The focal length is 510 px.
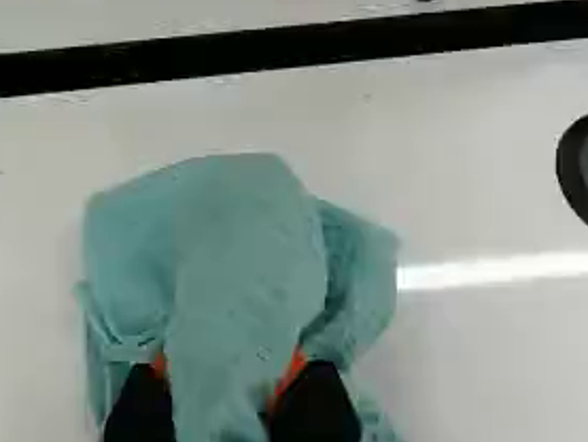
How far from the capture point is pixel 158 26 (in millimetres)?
293

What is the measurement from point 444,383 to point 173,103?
194 mm

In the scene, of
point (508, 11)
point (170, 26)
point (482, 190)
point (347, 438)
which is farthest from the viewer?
point (508, 11)

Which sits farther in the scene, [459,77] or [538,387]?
[459,77]

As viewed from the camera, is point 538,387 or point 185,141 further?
point 185,141

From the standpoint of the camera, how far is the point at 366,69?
0.985ft

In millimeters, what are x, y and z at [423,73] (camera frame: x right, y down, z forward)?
(70, -81, 303)

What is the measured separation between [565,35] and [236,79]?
0.647 ft

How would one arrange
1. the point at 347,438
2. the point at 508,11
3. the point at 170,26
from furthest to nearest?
1. the point at 508,11
2. the point at 170,26
3. the point at 347,438

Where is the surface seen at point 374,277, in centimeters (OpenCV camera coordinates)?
(2.5, 1.8, 16.7)

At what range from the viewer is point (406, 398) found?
218mm

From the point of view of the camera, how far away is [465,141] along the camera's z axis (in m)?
0.285

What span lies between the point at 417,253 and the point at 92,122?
0.179m

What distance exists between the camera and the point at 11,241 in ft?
0.745

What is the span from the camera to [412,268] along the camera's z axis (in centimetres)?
24.7

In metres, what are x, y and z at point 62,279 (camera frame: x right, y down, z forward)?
(-0.108, 0.027, 0.222)

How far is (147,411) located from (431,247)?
0.170 metres

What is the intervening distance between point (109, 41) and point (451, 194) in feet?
0.667

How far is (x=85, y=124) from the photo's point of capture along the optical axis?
262 millimetres

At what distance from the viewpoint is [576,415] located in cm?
22.4

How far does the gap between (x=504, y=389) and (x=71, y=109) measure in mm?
251

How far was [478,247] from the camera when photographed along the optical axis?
256 mm

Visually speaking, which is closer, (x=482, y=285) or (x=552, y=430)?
(x=552, y=430)
